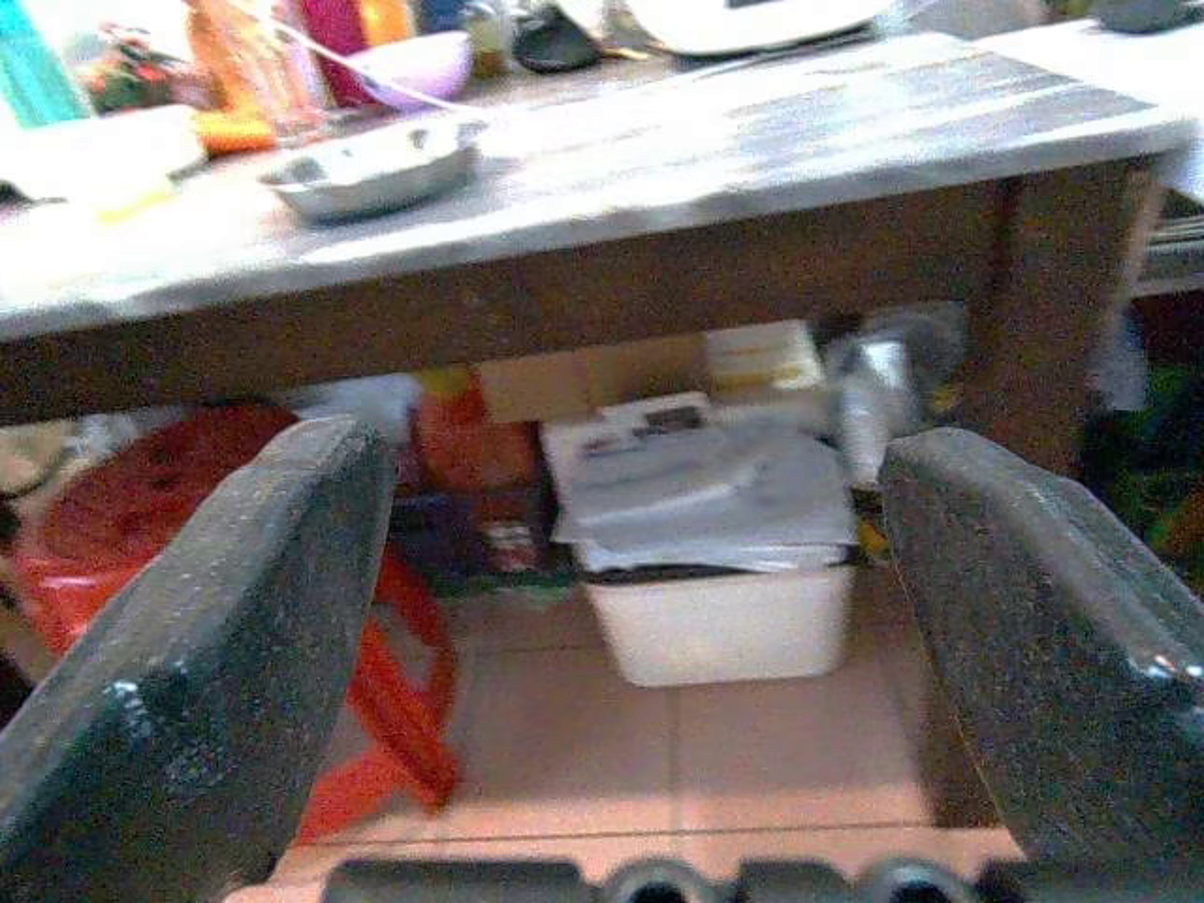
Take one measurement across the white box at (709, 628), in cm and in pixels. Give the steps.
True size ≈ 30.0 cm
Endpoints: (606, 636), (846, 619)
Size in the image = √((846 − 606)² + (636 − 619)²) = 241 px
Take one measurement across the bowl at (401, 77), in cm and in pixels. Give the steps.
True size ≈ 12.8 cm
Endpoints: (363, 87), (471, 60)
Size in the image = √((471 − 363)² + (87 − 60)²) = 111 px
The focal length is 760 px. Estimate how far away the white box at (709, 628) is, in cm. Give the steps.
Depth = focal length × true size / size in the image = 760 × 30.0 / 241 = 94.6 cm
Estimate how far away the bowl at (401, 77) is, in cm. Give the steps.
Depth = focal length × true size / size in the image = 760 × 12.8 / 111 = 87.6 cm
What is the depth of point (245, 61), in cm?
75.8
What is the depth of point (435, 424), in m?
1.120
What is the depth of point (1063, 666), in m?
0.066
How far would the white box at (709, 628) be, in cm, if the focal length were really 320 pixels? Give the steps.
Depth = focal length × true size / size in the image = 320 × 30.0 / 241 = 39.8 cm
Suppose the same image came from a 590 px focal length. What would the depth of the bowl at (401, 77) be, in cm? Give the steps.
Depth = focal length × true size / size in the image = 590 × 12.8 / 111 = 68.0 cm
